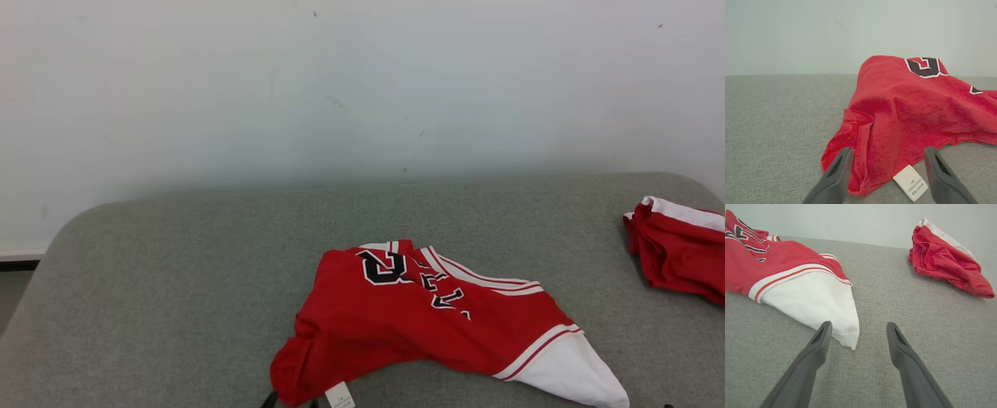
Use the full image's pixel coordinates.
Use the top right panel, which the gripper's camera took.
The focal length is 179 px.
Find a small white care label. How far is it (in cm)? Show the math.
Pixel: (911, 183)
Opposite edges: (901, 170), (921, 195)
Apparent size = √((921 − 901)² + (195 − 170)²) = 32 px
Actual size ≈ 3.0 cm
Distance from the camera = focal length × actual size ÷ apparent size = 179 × 3.0 ÷ 32 = 16.8 cm
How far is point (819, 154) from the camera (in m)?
0.191
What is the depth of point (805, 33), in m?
0.486
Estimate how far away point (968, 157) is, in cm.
22.0
